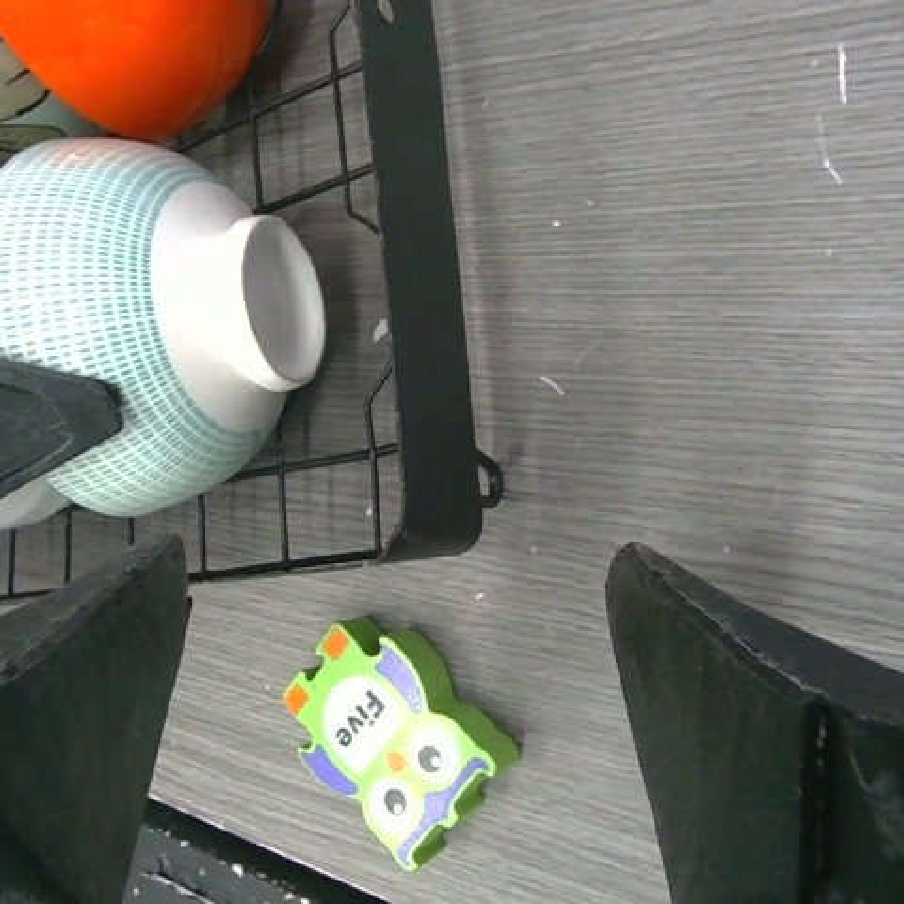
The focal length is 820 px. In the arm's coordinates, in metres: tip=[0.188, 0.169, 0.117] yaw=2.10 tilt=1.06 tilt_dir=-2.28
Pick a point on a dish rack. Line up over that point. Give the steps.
Dish rack: at (370, 488)
Spot straight below the gripper: (584, 552)
Offset right in the picture ≈ -0.075 m
Offset up in the picture ≈ 0.022 m
Picture right, in the arm's axes = (cos(yaw), sin(yaw)) = (cos(2.10), sin(2.10)) = (-0.505, 0.863)
Picture up, in the arm's axes = (-sin(yaw), cos(yaw)) = (-0.863, -0.505)
Move = offset right · picture right + offset up · picture up = -0.075 · (-0.505, 0.863) + 0.022 · (-0.863, -0.505) = (0.019, -0.076) m
Goal = tip + move = (0.188, 0.169) + (0.019, -0.076) = (0.207, 0.093) m
Distance to move = √(0.019² + (-0.076)²) = 0.078 m
Lined up before moving (within 0.02 m)? 0.078 ≥ 0.02, so no
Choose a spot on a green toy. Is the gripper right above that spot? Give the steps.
Green toy: at (407, 748)
Spot straight below the gripper: (584, 552)
Offset right in the picture ≈ -0.051 m
Offset up in the picture ≈ -0.059 m
Picture right, in the arm's axes = (cos(yaw), sin(yaw)) = (cos(2.10), sin(2.10)) = (-0.505, 0.863)
Picture up, in the arm's axes = (-sin(yaw), cos(yaw)) = (-0.863, -0.505)
Move = offset right · picture right + offset up · picture up = -0.051 · (-0.505, 0.863) + (-0.059) · (-0.863, -0.505) = (0.077, -0.014) m
Goal = tip + move = (0.188, 0.169) + (0.077, -0.014) = (0.265, 0.155) m
Distance to move = √(0.077² + (-0.014)²) = 0.078 m
Lined up (within 0.02 m)? 0.078 ≥ 0.02, so no
